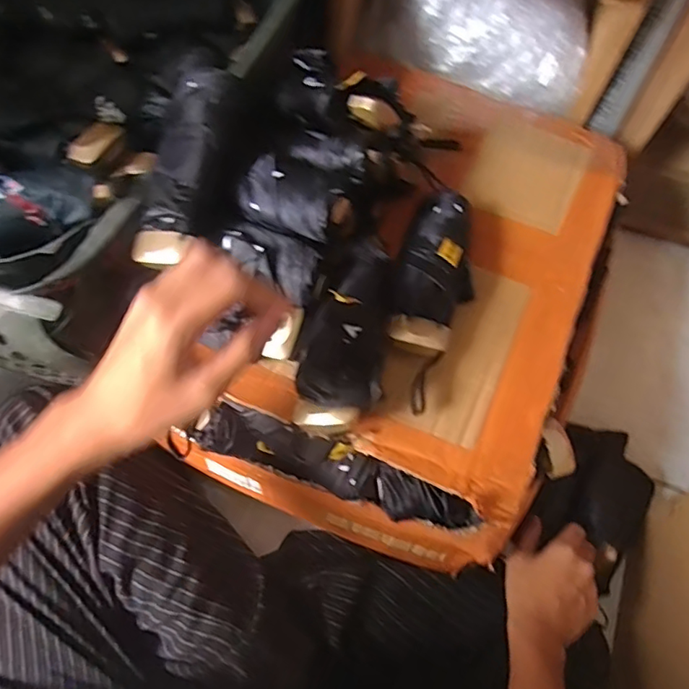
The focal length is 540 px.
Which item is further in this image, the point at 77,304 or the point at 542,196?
the point at 542,196

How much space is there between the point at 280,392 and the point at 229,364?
16.8 cm

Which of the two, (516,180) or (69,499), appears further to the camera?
(516,180)

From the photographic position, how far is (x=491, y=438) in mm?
439

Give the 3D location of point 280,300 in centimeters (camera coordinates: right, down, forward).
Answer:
(-3.7, -2.6, 31.8)

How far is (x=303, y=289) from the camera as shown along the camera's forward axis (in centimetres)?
43.1

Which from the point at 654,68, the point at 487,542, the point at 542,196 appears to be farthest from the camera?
the point at 654,68

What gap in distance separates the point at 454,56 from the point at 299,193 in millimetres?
459

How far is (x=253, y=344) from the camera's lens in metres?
0.319

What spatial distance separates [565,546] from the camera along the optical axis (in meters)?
0.520

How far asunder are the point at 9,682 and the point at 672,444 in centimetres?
81.9

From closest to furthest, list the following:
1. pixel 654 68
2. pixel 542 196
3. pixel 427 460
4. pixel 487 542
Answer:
1. pixel 427 460
2. pixel 487 542
3. pixel 542 196
4. pixel 654 68

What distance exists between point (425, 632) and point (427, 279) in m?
0.316

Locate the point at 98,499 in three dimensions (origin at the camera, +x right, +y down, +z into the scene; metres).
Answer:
(-0.229, 0.144, 0.507)

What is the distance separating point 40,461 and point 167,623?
0.279m

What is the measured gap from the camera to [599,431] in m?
0.653

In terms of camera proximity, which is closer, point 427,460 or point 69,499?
point 427,460

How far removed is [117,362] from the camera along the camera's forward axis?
0.301m

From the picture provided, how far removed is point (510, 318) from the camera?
0.495m

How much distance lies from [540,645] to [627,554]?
248mm

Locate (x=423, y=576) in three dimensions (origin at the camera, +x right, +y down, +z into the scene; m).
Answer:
(0.076, 0.223, 0.522)

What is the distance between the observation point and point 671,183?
0.850m

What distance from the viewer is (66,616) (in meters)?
0.480
